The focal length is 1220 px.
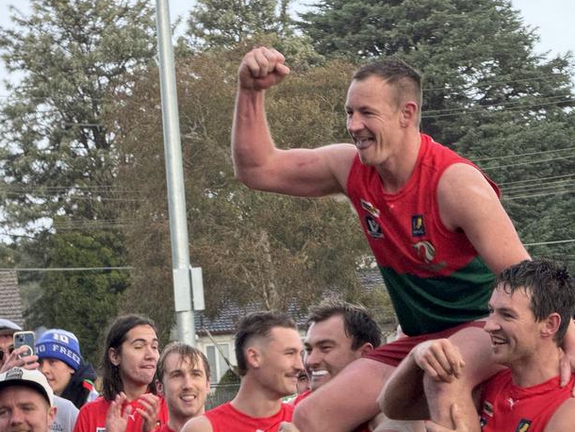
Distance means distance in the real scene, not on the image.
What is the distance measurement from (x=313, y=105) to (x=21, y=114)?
17261mm

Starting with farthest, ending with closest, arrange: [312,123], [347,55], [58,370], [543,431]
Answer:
1. [347,55]
2. [312,123]
3. [58,370]
4. [543,431]

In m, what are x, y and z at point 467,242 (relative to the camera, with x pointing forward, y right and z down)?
(4.92, 0.72, 0.11)

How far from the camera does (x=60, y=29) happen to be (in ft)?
163

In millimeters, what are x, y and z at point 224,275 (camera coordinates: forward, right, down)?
(35308, -1812, 1730)

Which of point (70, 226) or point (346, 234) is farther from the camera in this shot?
point (70, 226)

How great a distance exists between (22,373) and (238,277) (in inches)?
1162

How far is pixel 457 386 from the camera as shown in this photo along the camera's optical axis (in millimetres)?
4598

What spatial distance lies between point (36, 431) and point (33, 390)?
0.22m

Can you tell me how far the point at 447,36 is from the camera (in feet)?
156

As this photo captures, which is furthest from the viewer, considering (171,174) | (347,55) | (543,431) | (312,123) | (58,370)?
(347,55)

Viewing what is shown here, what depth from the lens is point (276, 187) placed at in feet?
17.9

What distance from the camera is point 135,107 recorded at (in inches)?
1469

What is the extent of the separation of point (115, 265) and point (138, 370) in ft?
129

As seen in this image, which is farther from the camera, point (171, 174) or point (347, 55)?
point (347, 55)

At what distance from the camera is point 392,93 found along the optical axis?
16.4 feet

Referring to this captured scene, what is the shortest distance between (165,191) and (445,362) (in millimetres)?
32731

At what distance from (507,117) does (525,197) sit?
3.72 m

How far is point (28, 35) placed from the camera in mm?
49363

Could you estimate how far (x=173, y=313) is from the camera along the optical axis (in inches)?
1470

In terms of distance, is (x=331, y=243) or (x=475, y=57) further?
(x=475, y=57)

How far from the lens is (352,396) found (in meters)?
5.07

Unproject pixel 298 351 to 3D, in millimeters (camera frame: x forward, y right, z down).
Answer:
(6504, 58, 721)
